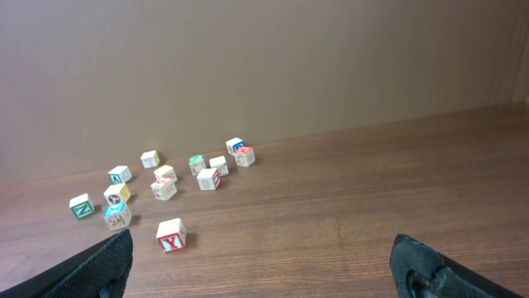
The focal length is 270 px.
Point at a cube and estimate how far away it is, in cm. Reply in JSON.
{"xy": [171, 230], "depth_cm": 36.7}
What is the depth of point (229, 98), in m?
0.60
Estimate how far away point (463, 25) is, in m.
0.52
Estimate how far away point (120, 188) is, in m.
0.51
